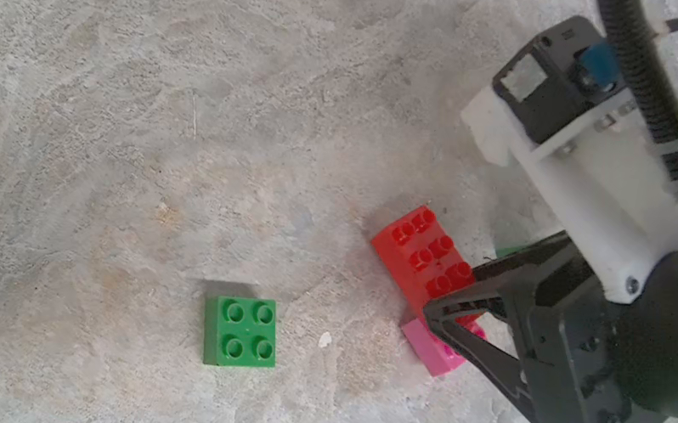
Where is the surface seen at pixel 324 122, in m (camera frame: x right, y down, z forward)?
(-0.012, -0.047, 0.337)

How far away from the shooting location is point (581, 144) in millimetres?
229

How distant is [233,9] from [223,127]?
0.216 feet

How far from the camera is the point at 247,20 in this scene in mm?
321

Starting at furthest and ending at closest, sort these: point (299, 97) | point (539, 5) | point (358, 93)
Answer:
point (539, 5) → point (358, 93) → point (299, 97)

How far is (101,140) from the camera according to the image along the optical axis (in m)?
0.265

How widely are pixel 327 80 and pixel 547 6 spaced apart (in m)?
0.200

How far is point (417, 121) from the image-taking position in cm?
37.3

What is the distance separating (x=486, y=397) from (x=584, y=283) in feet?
0.498

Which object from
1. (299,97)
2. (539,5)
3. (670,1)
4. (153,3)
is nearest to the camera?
(153,3)

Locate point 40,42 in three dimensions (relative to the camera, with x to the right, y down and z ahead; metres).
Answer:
(-0.147, -0.078, 0.256)

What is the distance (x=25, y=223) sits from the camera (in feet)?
0.785

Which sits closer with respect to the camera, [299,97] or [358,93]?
[299,97]

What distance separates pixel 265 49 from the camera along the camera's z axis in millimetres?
324

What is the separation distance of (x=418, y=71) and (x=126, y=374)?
24.8 centimetres

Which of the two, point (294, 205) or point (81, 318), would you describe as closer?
point (81, 318)

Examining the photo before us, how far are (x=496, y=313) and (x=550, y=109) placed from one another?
0.098 m

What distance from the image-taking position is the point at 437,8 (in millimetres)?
397

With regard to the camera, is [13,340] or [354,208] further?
[354,208]

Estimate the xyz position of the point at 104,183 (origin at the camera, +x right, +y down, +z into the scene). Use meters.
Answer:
(-0.117, -0.013, 0.262)

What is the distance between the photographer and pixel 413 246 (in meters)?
0.333

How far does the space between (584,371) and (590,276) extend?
3.3 centimetres

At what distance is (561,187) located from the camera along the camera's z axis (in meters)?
0.230
